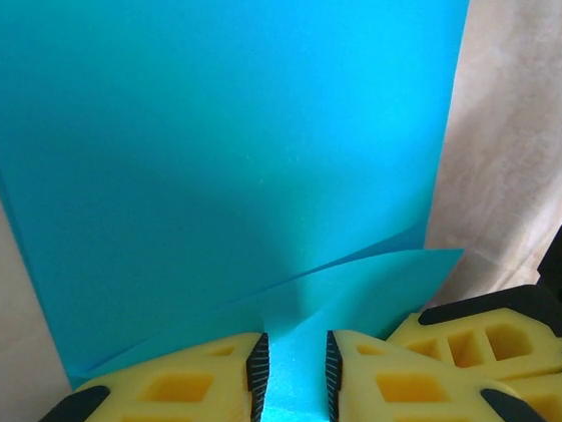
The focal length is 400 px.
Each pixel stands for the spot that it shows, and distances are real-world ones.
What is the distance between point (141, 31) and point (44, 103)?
0.02 meters

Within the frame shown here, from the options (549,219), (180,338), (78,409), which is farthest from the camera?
(549,219)

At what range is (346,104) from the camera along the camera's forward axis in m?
0.08

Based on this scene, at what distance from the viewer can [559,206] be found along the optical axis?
204 millimetres

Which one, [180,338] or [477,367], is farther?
[477,367]

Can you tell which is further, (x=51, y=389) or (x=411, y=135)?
(x=411, y=135)

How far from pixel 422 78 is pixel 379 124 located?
0.02 meters

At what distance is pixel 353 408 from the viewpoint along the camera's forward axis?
0.07 meters

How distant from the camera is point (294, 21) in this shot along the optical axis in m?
0.07

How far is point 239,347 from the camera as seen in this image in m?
0.08

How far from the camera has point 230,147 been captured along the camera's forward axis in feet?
0.23

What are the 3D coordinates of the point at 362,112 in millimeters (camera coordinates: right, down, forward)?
(18, -22, 88)

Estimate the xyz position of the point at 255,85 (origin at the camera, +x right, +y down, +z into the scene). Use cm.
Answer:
(-0.4, -2.2, 6.9)

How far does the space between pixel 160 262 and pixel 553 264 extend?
135mm

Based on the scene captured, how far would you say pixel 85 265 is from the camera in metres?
0.06

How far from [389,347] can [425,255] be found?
0.05 m

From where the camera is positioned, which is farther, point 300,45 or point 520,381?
point 520,381

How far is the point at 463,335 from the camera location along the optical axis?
4.55 inches

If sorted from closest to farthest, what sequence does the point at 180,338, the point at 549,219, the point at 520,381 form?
the point at 180,338, the point at 520,381, the point at 549,219

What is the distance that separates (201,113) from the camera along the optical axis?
2.56 inches

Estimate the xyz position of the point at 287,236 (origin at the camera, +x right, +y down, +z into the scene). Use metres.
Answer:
(0.001, 0.006, 0.087)

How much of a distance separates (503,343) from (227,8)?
0.12 metres

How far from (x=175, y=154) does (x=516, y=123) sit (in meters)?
0.13
